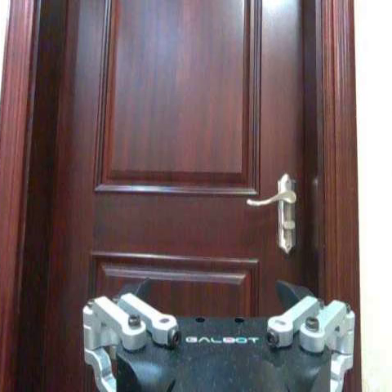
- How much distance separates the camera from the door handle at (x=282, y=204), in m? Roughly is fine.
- approx. 0.65 m
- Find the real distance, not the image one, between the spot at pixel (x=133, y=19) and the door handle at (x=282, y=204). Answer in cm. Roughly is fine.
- approx. 57 cm
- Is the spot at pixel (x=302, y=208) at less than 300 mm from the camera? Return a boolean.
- false
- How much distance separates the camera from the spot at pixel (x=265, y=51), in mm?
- approx. 710 mm
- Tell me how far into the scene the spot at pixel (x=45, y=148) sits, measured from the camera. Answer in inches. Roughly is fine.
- approx. 27 in
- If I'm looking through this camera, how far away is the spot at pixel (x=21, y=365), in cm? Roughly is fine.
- approx. 63 cm
